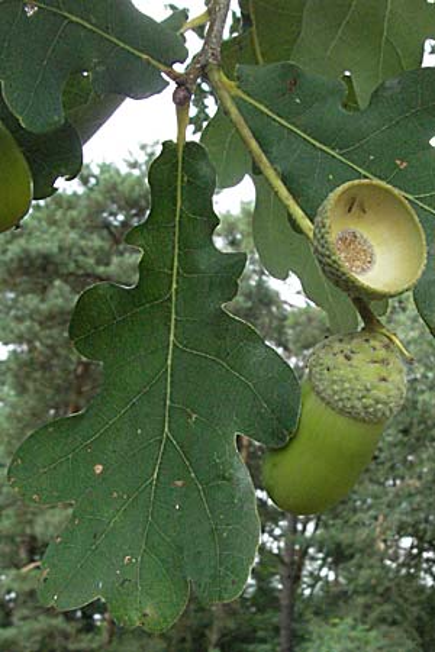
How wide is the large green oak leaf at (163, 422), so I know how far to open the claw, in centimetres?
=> Close to 4.6 centimetres.
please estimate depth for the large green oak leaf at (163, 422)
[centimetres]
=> 28.6 centimetres from the camera.
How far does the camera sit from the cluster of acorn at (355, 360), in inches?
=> It's roughly 9.8 inches from the lens.
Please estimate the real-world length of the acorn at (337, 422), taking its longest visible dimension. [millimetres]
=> It measures roughly 33 millimetres.
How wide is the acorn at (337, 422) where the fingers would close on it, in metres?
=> About 0.014 metres, judging by the image.
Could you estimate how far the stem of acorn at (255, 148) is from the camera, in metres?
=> 0.267 metres from the camera.
